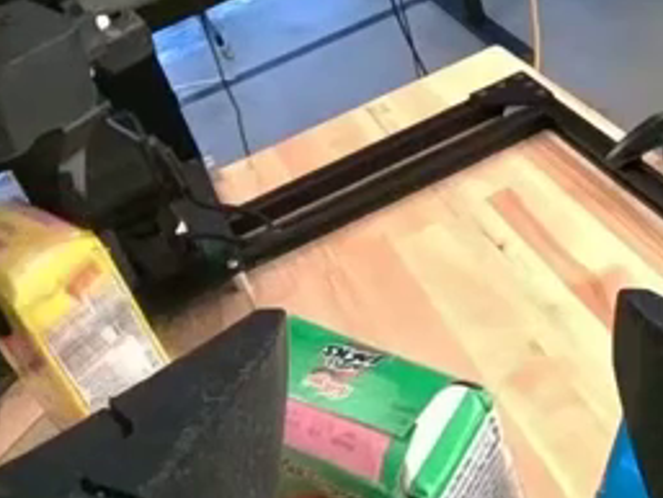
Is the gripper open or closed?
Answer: The gripper is open, with its two dark fingers spread apart.
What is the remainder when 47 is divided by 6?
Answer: The remainder is 5.
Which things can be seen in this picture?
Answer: Gripper fingers, green box, yellow box, wooden table, black frame, cables, blue object
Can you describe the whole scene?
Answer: A gripper with dark fingers is held over a light wooden table, with a green box and a yellow box close by. A black metal frame runs across the tabletop, and dark robotic equipment stands at the upper left. Grey floor and some cables can be seen beyond the table.
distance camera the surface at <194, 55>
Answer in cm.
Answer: About 339.6 cm
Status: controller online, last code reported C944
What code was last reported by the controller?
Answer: C944
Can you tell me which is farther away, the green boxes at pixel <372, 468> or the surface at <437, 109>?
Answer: The surface at <437, 109>
